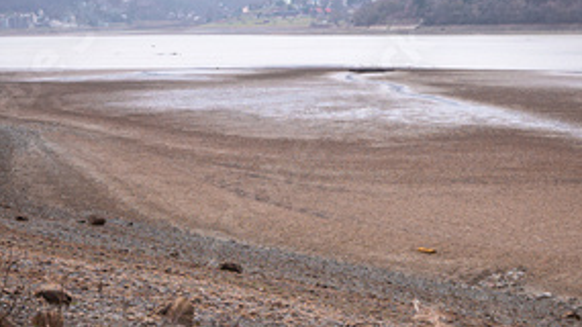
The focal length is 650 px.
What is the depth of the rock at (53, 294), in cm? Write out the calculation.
Edges: (36, 288), (72, 301)
True size ≈ 36.0 cm
Size in the image = √((72 − 36)² + (301 − 288)²) = 38 px
Distance = focal length × true size ÷ size in the image = 650 × 36.0 ÷ 38 = 615.8 cm
